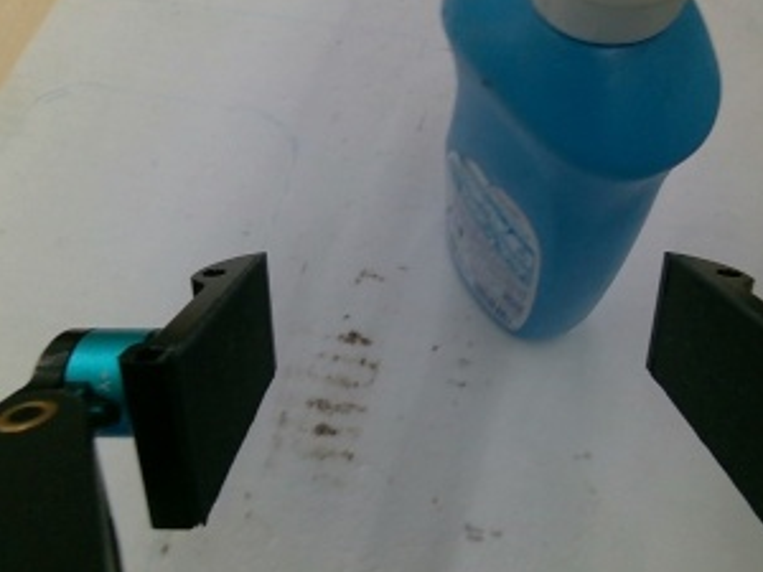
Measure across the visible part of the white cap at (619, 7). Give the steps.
Actual span ≈ 2.9 cm
Opposite edges: (537, 7), (680, 7)
Span in the image = 680 - 537 = 143 px
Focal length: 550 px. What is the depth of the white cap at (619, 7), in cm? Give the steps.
Depth = focal length · actual span / span in the image = 550 · 2.9 / 143 = 11.2 cm
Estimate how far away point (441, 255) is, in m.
0.287
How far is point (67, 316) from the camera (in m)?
0.285
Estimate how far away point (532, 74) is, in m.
0.128
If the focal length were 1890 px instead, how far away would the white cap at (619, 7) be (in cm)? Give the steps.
Depth = focal length · actual span / span in the image = 1890 · 2.9 / 143 = 38.3 cm
